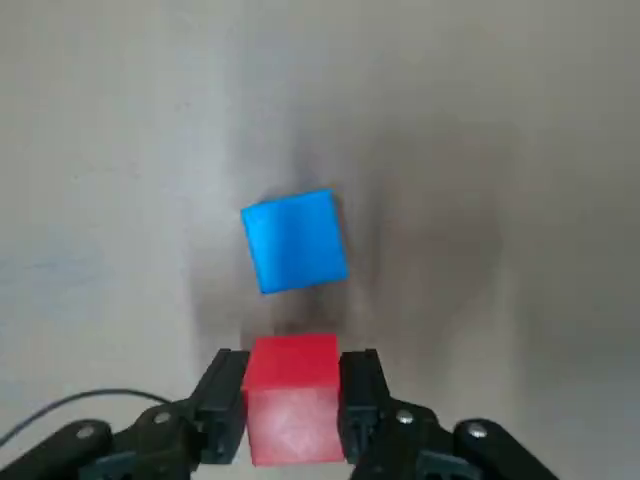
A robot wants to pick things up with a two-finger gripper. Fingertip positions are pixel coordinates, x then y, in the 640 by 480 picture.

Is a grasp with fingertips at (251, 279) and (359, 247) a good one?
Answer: Yes

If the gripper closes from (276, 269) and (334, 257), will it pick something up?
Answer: No

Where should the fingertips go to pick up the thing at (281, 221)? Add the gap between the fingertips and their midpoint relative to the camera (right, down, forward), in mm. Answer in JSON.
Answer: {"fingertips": [[235, 250], [361, 221]], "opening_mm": 59, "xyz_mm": [-11, -4, 175]}

